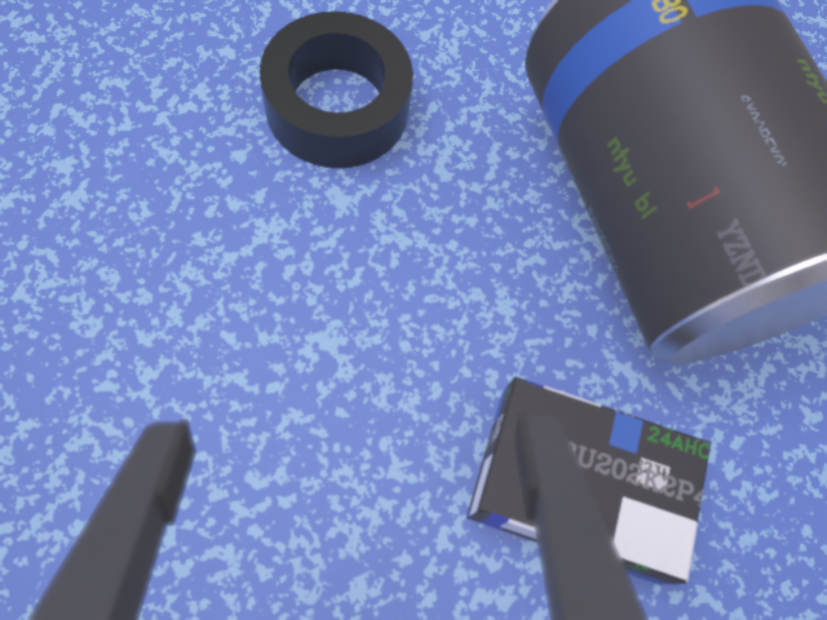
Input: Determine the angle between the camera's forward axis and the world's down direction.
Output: 22 degrees
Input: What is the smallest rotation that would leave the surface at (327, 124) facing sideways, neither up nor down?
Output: 90 degrees
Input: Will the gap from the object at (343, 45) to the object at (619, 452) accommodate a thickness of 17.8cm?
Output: no
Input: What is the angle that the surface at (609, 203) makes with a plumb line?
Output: 6 degrees
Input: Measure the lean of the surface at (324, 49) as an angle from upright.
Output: 0 degrees
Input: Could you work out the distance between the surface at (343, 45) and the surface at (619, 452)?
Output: 16.2cm
